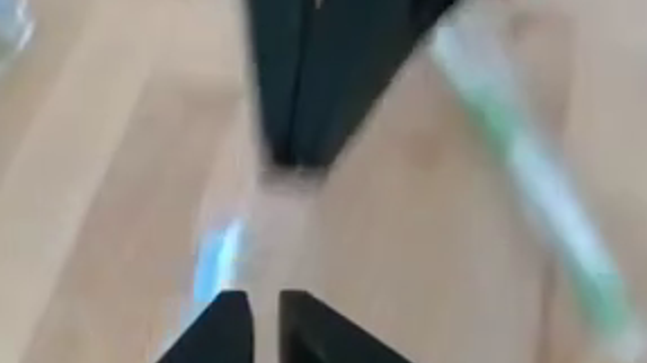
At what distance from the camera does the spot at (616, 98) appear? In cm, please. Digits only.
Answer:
33.8
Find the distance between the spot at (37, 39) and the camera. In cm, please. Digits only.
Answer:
35.8
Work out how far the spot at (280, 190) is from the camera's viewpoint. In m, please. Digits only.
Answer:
0.313
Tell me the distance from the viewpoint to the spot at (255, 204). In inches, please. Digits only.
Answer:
12.2
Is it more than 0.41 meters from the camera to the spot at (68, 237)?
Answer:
No
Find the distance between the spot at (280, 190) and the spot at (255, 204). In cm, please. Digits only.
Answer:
1.2
